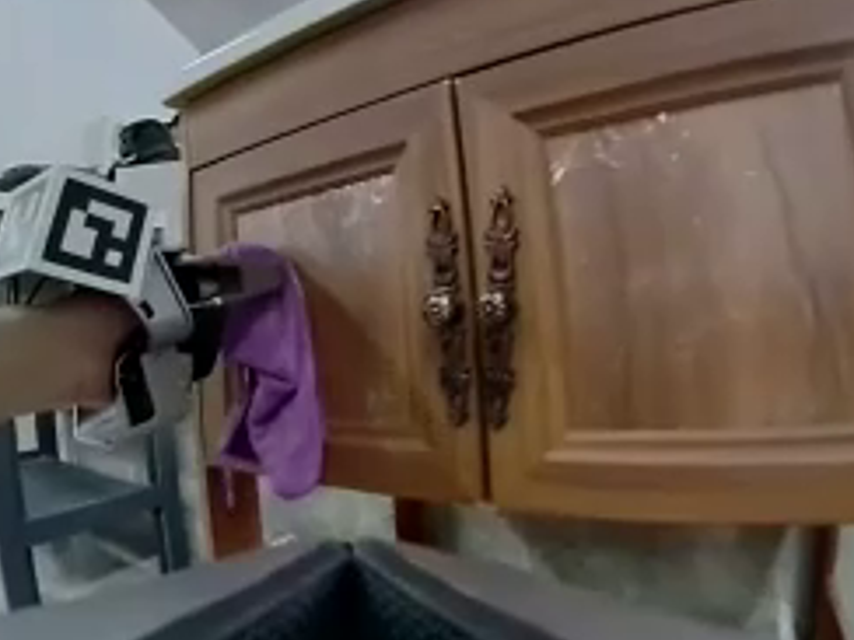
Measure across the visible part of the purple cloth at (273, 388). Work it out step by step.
True span ≈ 18.3 cm
Edges: (269, 483), (281, 256)
Span in pixels = √((281 − 269)² + (483 − 256)²) = 227 px
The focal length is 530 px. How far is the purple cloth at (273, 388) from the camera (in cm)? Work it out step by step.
Depth = focal length × true span / span in pixels = 530 × 18.3 / 227 = 42.7 cm
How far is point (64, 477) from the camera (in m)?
1.148
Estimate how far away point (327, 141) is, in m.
0.397
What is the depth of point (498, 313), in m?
0.303
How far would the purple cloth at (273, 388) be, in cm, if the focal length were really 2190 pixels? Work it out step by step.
Depth = focal length × true span / span in pixels = 2190 × 18.3 / 227 = 176.6 cm
